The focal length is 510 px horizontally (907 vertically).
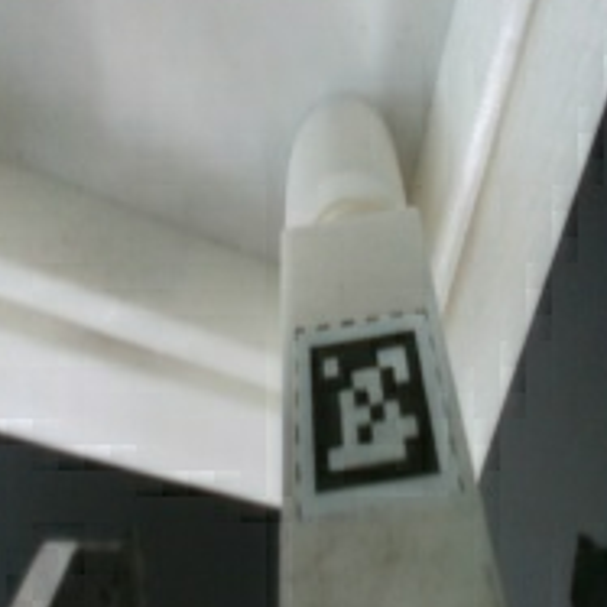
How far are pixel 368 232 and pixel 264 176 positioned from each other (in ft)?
0.158

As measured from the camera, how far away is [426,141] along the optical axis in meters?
0.143

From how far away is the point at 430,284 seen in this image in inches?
4.03

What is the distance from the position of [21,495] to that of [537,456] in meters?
0.192

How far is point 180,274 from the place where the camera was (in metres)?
0.148

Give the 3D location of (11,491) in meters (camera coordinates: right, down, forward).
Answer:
(-0.108, 0.039, 0.195)

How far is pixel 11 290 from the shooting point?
133 mm

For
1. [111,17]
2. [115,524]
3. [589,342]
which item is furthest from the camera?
[115,524]

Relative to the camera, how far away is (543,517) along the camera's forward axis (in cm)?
19.9

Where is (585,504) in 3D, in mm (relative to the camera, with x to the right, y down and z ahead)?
(110, 44, 196)

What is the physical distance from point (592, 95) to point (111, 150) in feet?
0.408

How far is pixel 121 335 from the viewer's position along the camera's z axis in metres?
0.137

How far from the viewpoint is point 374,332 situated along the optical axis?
97 millimetres

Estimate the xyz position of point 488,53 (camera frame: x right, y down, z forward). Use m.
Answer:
(0.041, -0.031, 0.111)

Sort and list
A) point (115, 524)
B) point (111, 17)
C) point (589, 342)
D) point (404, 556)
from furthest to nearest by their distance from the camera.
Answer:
point (115, 524) > point (589, 342) > point (111, 17) > point (404, 556)

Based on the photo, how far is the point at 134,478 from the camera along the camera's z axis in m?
0.193

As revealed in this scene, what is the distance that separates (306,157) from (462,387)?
5.6 cm

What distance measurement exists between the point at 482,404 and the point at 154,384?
0.091 metres

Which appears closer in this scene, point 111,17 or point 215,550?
point 111,17

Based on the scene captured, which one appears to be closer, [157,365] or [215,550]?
[157,365]

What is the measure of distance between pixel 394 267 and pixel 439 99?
4.5cm

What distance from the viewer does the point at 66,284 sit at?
0.134 metres

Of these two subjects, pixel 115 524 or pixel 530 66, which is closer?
pixel 530 66
